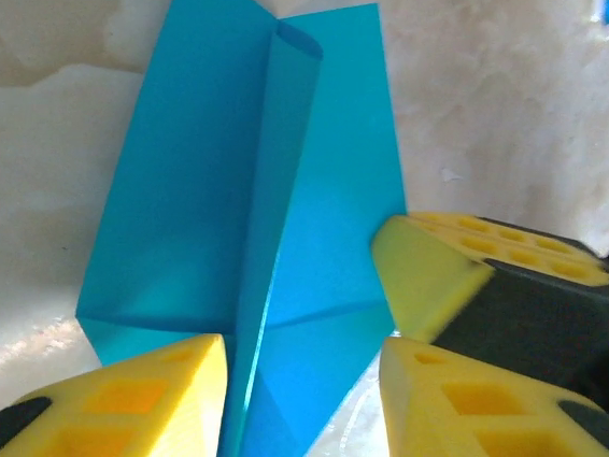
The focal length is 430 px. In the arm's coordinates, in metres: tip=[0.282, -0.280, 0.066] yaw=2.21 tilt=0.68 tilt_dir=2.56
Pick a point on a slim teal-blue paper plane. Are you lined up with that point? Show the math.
Slim teal-blue paper plane: pixel (214, 193)
Going straight down, the gripper lands at: (248, 314)
Offset right in the picture: about 0.001 m
Offset up in the picture: about 0.029 m
Picture right, in the arm's axes = (cos(yaw), sin(yaw)) = (cos(2.21), sin(2.21)) = (-0.597, 0.803)
Picture up, in the arm's axes = (-sin(yaw), cos(yaw)) = (-0.803, -0.597)
Move = offset right * picture right + offset up * picture up = 0.001 * (-0.597, 0.803) + 0.029 * (-0.803, -0.597) = (-0.024, -0.017) m
Goal = tip + move = (0.282, -0.280) + (-0.024, -0.017) = (0.258, -0.297) m
Distance to move = sqrt((-0.024)^2 + (-0.017)^2) = 0.029 m
Lined up (within 0.02 m)? 0.029 >= 0.02, so no
